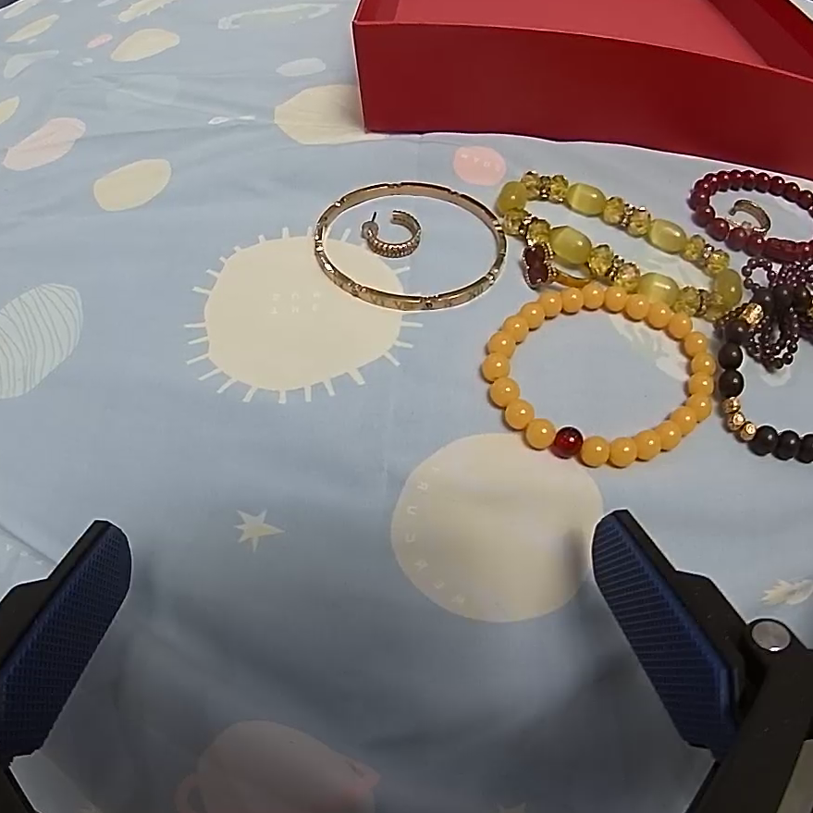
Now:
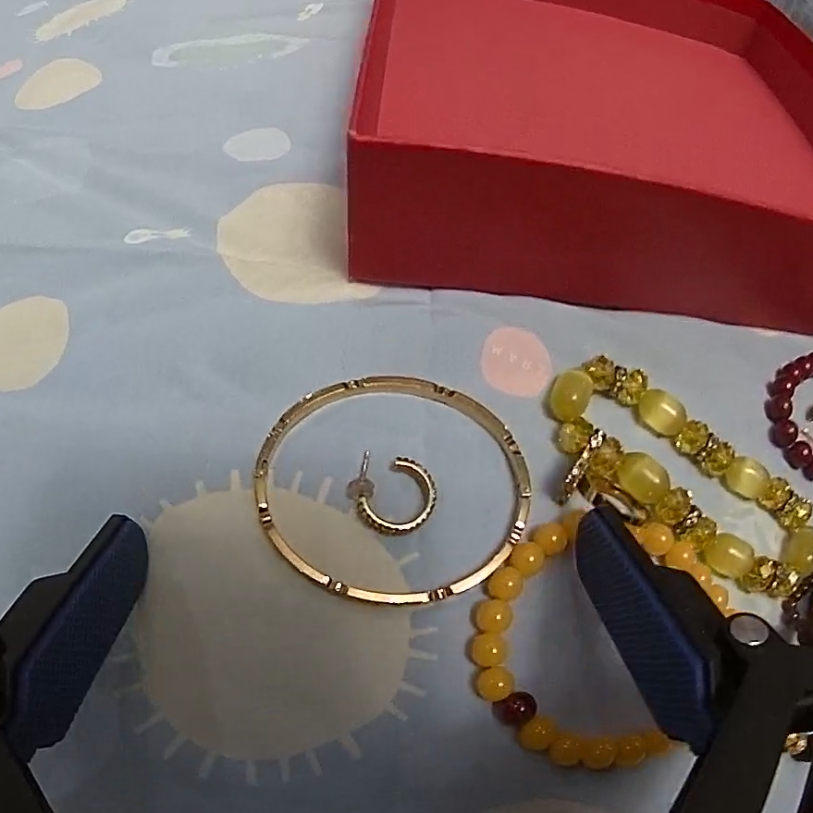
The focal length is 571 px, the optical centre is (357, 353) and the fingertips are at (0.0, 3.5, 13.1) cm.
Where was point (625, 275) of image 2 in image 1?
[572, 114]
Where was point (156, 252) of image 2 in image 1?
[232, 126]
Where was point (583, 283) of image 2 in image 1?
[538, 122]
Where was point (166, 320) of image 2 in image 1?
[240, 160]
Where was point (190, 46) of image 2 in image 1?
[247, 15]
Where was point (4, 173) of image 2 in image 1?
[110, 98]
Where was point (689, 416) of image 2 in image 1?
[607, 196]
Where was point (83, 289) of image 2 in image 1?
[180, 150]
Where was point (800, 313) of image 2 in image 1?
[726, 147]
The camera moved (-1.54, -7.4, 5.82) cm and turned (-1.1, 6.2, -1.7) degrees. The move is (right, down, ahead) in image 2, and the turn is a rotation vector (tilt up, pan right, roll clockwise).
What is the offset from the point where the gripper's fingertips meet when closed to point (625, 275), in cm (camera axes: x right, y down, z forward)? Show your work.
Match in image 1: (572, 114)
Lens distortion: too large to triangulate
Depth ≈ 14.0 cm
Right of the camera ≈ 7.2 cm
Down from the camera ≈ -2.1 cm
From the fingertips = (right, down, depth) − fingertips = (7.2, -2.1, 14.0) − (0.0, 3.5, 13.1) = (7.2, -5.6, 0.9) cm
Is that point where the fingertips would close? no
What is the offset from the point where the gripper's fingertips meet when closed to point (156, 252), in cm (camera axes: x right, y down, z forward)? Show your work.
Match in image 1: (232, 126)
Lens distortion: too large to triangulate
Depth ≈ 16.2 cm
Right of the camera ≈ -6.0 cm
Down from the camera ≈ -3.0 cm
From the fingertips = (right, down, depth) − fingertips = (-6.0, -3.0, 16.2) − (0.0, 3.5, 13.1) = (-6.0, -6.5, 3.1) cm
Is that point where the fingertips would close? no
